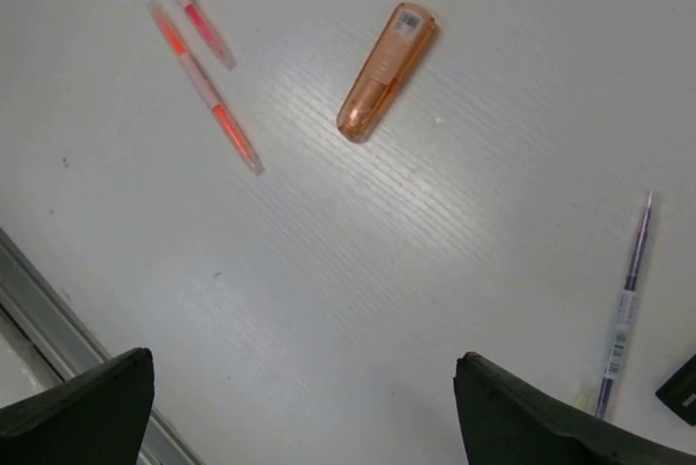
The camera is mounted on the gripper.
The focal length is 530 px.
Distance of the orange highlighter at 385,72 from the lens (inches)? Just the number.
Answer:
12.5
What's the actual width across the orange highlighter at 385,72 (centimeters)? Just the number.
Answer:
2.6
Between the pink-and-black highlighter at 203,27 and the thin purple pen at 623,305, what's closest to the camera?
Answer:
thin purple pen
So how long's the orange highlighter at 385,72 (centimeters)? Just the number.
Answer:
8.5
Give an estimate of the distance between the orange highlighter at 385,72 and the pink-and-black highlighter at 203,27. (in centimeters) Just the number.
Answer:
14.1
